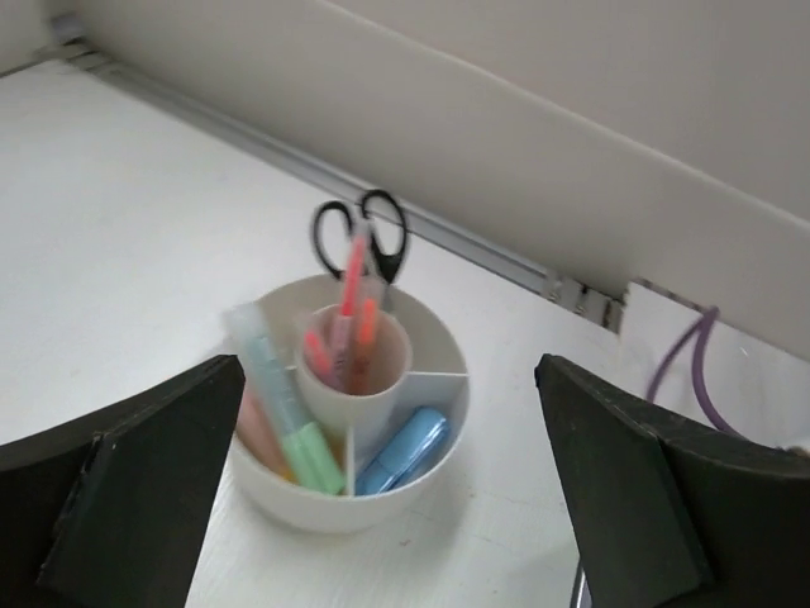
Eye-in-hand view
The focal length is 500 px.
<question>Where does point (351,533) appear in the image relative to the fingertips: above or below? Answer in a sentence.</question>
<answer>Point (351,533) appears below the fingertips in the image.</answer>
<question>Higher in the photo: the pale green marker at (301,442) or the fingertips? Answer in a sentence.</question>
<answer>In the photo, the fingertips appear higher than the pale green marker at (301,442).</answer>
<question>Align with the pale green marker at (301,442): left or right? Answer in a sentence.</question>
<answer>In the photo, the pale green marker at (301,442) is found to the left of the gripper.</answer>
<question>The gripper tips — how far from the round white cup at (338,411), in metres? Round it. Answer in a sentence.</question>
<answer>The separation between the fingertips and the round white cup at (338,411) measures 0.12 metres.</answer>
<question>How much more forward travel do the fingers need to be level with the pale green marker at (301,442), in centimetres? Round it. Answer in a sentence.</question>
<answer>The along-axis distance from the fingertips to the pale green marker at (301,442) works out to 3 centimetres.</answer>
